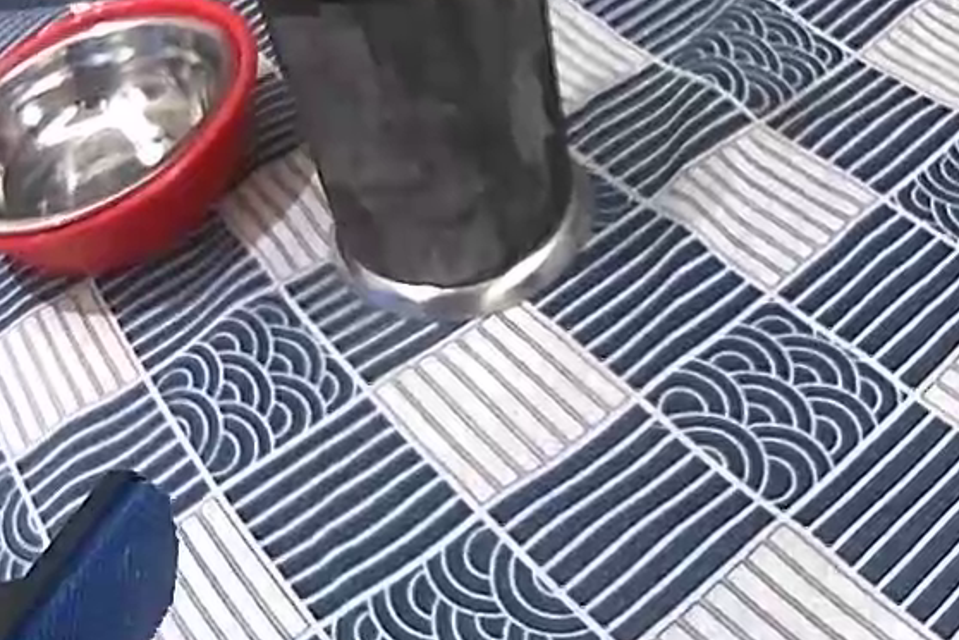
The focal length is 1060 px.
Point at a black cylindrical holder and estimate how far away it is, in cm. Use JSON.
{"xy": [420, 74], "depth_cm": 35.4}
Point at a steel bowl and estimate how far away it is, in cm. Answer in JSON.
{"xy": [76, 121], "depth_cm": 51.6}
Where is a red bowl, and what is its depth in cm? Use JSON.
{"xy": [153, 214], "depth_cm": 43.3}
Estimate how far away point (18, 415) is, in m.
0.416
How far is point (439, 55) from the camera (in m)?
0.351
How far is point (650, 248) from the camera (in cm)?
44.9
